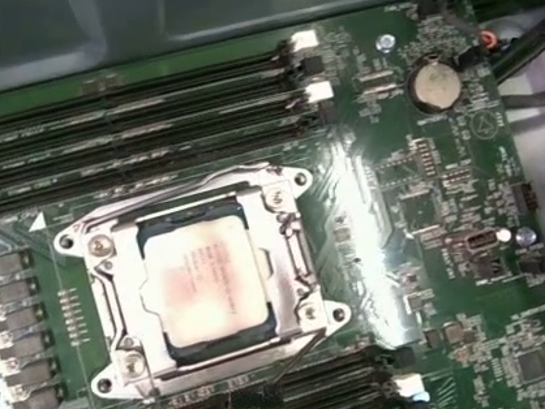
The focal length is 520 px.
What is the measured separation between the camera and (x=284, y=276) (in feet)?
0.653

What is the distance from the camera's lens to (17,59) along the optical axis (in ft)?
0.588

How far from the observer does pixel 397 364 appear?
0.194 m

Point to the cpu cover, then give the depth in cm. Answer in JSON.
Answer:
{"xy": [200, 282], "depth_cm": 19.1}

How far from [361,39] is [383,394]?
0.143m

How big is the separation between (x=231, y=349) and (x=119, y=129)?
95 mm

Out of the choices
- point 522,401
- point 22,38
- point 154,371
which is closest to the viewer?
point 22,38

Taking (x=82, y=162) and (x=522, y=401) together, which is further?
(x=522, y=401)

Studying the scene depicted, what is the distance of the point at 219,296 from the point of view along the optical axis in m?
0.192

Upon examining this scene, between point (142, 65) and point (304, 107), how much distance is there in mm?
66

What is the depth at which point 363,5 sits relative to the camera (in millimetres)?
221

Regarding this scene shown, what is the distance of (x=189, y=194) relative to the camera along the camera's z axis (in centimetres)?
19.8

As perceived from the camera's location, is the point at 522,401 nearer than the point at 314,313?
No

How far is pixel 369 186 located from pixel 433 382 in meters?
0.083

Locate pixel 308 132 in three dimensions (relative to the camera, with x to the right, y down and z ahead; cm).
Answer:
(1.4, -2.9, 21.1)

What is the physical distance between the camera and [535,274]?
0.729ft

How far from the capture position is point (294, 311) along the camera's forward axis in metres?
0.199

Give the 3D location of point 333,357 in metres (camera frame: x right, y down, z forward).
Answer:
(0.024, 0.060, 0.205)
